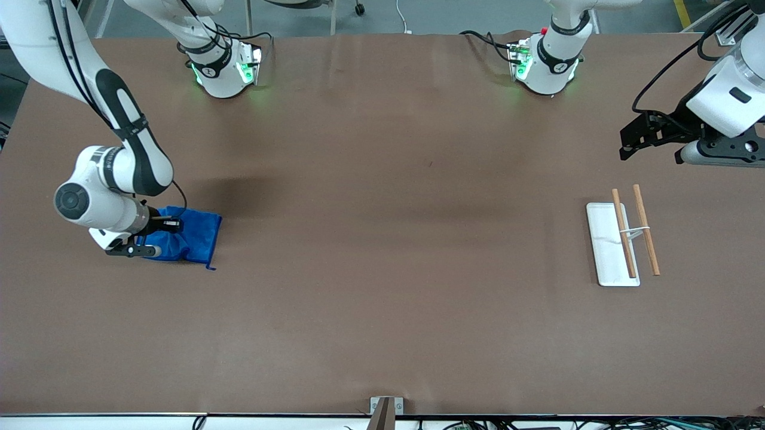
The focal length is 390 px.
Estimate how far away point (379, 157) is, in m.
1.216
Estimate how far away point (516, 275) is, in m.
1.077
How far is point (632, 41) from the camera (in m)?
1.362
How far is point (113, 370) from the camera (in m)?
1.008
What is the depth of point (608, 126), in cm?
123.6
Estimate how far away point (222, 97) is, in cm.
130.2
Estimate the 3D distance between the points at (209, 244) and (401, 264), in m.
0.555
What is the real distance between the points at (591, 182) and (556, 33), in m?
0.442
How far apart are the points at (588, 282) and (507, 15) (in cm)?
205.2
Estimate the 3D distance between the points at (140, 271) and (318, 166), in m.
0.587
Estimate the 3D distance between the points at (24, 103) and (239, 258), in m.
0.953
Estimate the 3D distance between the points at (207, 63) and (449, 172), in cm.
79.5
